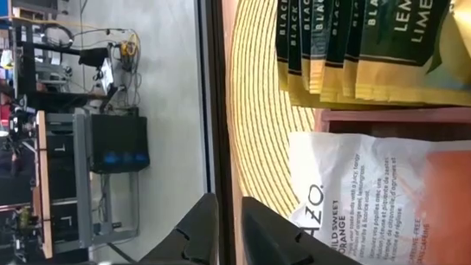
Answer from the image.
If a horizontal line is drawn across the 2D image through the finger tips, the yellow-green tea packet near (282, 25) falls above it.
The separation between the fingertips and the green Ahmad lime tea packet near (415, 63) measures 0.08 m.
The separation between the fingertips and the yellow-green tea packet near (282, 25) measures 0.07 m.
